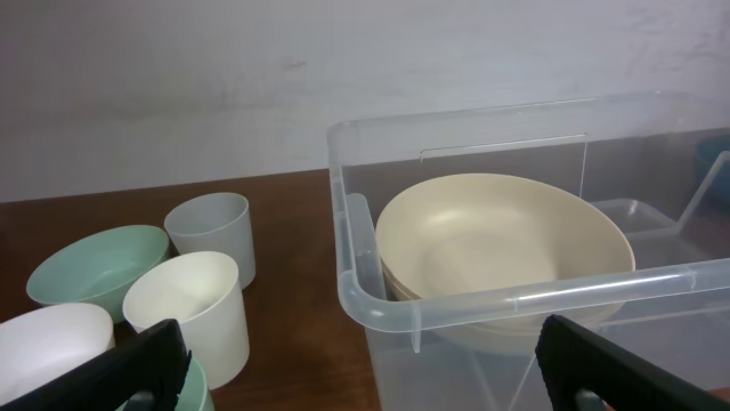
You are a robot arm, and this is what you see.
Operator: Where is the container @ column 601, row 146 left-right relative to the gripper fingers, and how far? No need to be exact.
Robot: 268 mm to the right
Operator: Robot hand: nearer to the cup @ column 196, row 217 or to the blue bowl @ column 703, row 159?
Robot: the cup
Operator: What advance is still needed to bring the fingertips level with the container @ column 601, row 146? No need to be exact.
Robot: 337 mm
